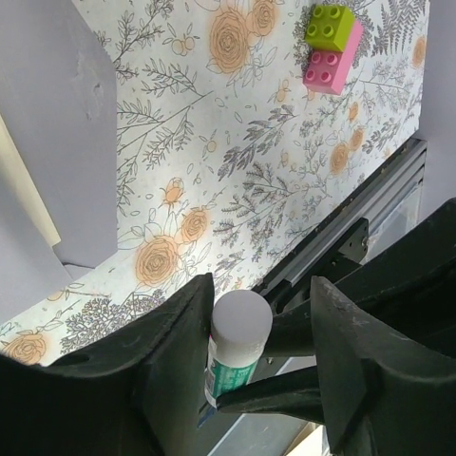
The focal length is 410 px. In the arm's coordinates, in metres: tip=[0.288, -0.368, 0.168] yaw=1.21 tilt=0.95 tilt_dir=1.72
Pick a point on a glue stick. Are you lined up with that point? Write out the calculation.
Glue stick: at (242, 313)
Where the gripper would land if it went straight down: (59, 190)
Error right in the image ≈ -0.015 m (as if seen from straight overhead; perspective puts the point's pixel right of the landing spot)
Error up in the image ≈ -0.002 m
Image right, in the arm's axes = (cos(yaw), sin(yaw)) = (cos(1.21), sin(1.21)) = (0.353, 0.936)
Image up, in the arm's axes = (-sin(yaw), cos(yaw)) = (-0.936, 0.353)
Move = error right × image right + error up × image up = -0.015 × (0.353, 0.936) + (-0.002) × (-0.936, 0.353) = (-0.003, -0.015) m
Target = tip + move = (0.288, -0.368) + (-0.003, -0.015) = (0.285, -0.383) m
Length of the move = √((-0.003)² + (-0.015)²) = 0.015 m
Lined up (within 0.02 m)? 0.015 < 0.02, so yes
